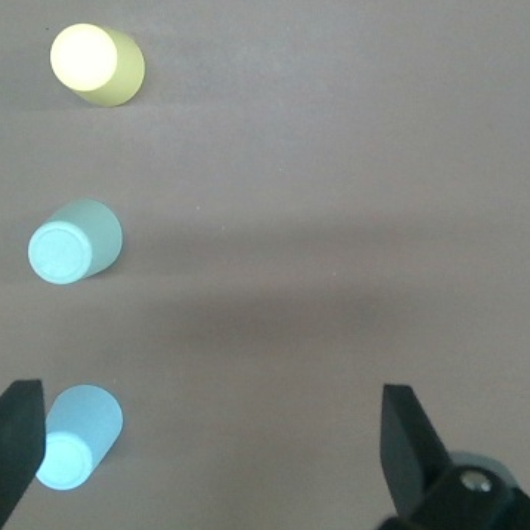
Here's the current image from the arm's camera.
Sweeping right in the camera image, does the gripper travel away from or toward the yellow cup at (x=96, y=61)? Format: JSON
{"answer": "away from"}
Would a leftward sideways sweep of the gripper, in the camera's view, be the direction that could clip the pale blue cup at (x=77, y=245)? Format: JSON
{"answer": "yes"}
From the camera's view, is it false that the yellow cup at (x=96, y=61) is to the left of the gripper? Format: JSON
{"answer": "no"}
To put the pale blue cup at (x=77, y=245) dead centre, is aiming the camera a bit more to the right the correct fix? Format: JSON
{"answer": "no"}
